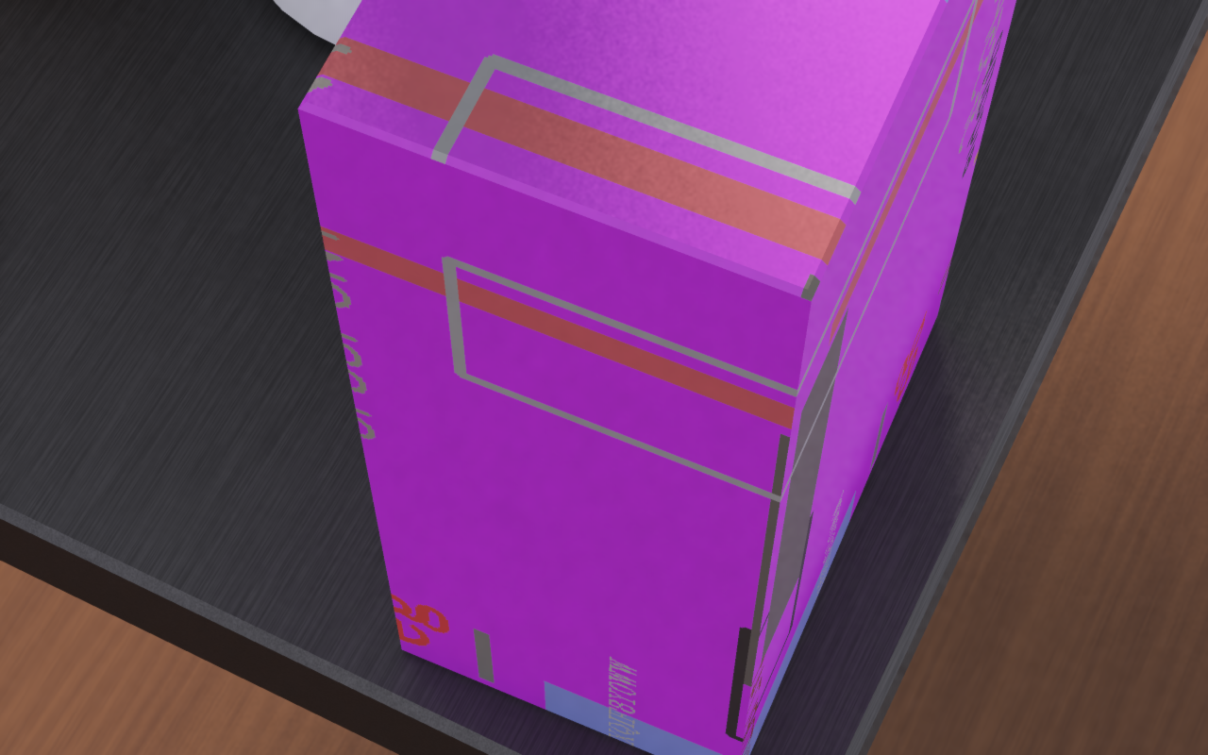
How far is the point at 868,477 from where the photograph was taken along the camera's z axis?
17.89 inches

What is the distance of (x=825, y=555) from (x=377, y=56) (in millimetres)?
165

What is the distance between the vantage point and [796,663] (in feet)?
1.435

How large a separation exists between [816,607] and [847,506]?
2.1 cm

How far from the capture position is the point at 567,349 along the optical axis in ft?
1.017

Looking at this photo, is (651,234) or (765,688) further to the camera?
(765,688)

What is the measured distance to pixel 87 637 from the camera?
140.9 centimetres

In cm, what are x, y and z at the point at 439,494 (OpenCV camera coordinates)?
(-2.4, 1.7, 36.9)

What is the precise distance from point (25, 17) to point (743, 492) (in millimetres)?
240

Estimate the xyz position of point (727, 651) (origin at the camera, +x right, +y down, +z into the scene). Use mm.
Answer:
(19, 41, 374)

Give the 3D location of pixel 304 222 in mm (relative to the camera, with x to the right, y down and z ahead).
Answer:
(-58, -30, 479)

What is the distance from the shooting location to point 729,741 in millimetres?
407

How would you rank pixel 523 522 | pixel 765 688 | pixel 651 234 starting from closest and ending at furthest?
pixel 651 234 → pixel 523 522 → pixel 765 688

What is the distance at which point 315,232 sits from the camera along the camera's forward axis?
1.569 ft

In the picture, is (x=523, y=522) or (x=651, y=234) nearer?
(x=651, y=234)

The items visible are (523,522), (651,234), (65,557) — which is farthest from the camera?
(65,557)

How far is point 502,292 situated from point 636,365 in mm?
19

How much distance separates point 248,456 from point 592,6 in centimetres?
18.5

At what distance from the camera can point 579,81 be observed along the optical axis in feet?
0.942

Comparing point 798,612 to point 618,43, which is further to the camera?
point 798,612

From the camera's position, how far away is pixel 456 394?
1.100ft

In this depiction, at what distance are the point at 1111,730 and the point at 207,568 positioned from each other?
1.017 metres

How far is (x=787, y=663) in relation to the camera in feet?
1.424
